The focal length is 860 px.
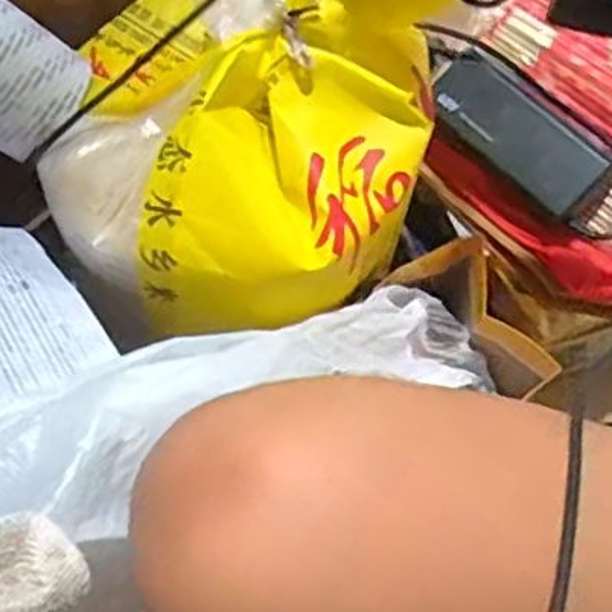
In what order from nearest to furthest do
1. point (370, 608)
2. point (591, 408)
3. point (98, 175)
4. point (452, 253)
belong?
point (370, 608) → point (98, 175) → point (452, 253) → point (591, 408)

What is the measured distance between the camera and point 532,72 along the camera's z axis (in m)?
0.729

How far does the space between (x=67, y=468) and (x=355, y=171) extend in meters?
0.252

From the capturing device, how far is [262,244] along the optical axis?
21.12 inches

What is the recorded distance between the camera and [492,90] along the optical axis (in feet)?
2.365

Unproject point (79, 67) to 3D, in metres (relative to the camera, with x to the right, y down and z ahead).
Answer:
(-0.154, -0.163, 0.579)

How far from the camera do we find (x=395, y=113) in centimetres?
55.2

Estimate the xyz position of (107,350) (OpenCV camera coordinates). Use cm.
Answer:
(-12.8, 2.9, 55.4)

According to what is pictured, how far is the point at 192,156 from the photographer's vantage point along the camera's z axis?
520mm

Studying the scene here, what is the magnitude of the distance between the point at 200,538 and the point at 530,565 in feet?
0.450

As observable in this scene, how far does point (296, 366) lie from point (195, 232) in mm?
103

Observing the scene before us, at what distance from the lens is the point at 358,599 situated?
327 mm

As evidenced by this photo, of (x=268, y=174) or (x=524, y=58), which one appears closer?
(x=268, y=174)

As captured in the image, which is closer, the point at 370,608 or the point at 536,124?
the point at 370,608

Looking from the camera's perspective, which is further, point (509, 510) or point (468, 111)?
point (468, 111)

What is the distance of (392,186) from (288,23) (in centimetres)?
12.2

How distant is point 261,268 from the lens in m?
0.541

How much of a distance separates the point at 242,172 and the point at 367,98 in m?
0.095

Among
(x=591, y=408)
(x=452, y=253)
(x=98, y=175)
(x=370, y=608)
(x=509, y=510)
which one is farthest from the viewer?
(x=591, y=408)

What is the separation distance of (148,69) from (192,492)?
39.1 centimetres

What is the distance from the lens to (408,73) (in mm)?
548

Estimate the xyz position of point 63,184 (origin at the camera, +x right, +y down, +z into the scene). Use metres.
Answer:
(-0.159, -0.079, 0.559)

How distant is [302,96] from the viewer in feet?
1.800
